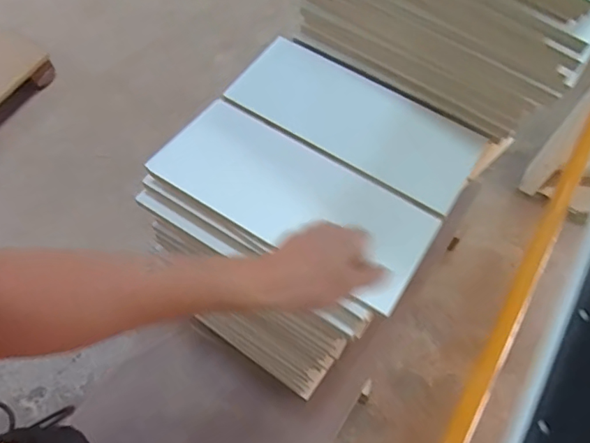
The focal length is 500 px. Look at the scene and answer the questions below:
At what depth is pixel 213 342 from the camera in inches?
49.95

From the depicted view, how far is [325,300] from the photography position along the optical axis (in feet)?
1.485

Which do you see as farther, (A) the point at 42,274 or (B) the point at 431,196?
(B) the point at 431,196

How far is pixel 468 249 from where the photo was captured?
1589 mm

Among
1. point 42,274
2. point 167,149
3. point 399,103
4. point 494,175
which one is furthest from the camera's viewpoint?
point 494,175

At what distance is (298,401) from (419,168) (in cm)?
68.4

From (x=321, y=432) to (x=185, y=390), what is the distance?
35.8 centimetres

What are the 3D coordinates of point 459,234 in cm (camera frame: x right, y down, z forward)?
(53.1, 4.2, 160.2)

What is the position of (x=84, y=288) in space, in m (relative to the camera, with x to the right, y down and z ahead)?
(-0.150, 0.048, 0.356)

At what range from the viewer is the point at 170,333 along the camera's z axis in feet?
4.427

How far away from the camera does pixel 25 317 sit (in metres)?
0.346

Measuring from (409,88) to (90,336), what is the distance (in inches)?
26.15

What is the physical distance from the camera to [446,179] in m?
0.897

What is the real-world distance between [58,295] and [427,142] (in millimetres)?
702

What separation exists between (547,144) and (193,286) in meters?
1.497

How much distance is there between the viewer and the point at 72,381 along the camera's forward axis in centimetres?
139.5

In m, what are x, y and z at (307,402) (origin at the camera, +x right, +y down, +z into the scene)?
(0.032, 0.458, 1.254)

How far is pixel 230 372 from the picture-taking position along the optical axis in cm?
125.9

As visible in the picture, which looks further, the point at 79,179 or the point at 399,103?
the point at 79,179

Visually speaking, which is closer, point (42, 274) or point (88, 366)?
point (42, 274)

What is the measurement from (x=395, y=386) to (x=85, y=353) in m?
0.884

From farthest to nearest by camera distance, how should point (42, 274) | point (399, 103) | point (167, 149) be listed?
point (399, 103) → point (167, 149) → point (42, 274)

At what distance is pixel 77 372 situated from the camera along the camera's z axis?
1.403 m
